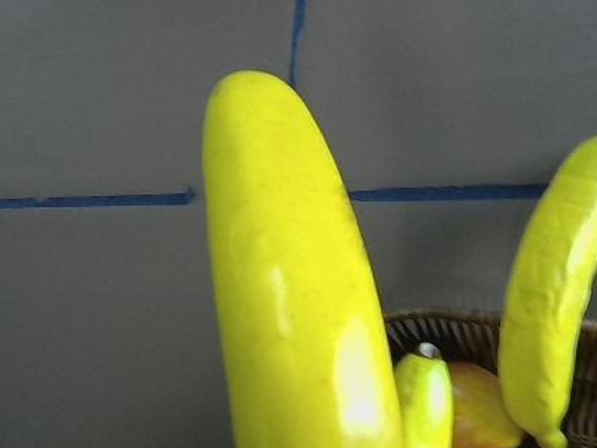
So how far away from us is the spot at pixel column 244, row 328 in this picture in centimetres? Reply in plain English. Judging by eye, the spot at pixel column 244, row 328 is 14.3 cm from the camera.
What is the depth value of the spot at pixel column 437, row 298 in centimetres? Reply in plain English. Seen from the camera, the spot at pixel column 437, row 298 lies at a depth of 45.0 cm.
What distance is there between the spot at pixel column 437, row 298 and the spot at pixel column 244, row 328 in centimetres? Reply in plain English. The straight-line distance between the spot at pixel column 437, row 298 and the spot at pixel column 244, row 328 is 32.7 cm.
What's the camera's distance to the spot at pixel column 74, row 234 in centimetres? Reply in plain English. The scene depth at the spot at pixel column 74, row 234 is 59.4 cm.
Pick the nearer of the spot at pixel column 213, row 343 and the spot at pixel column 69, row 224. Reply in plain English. The spot at pixel column 213, row 343 and the spot at pixel column 69, row 224 differ in depth, and the closer of them is the spot at pixel column 213, row 343.
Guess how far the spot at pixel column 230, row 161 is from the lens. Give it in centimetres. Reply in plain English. The depth of the spot at pixel column 230, row 161 is 16.7 cm.
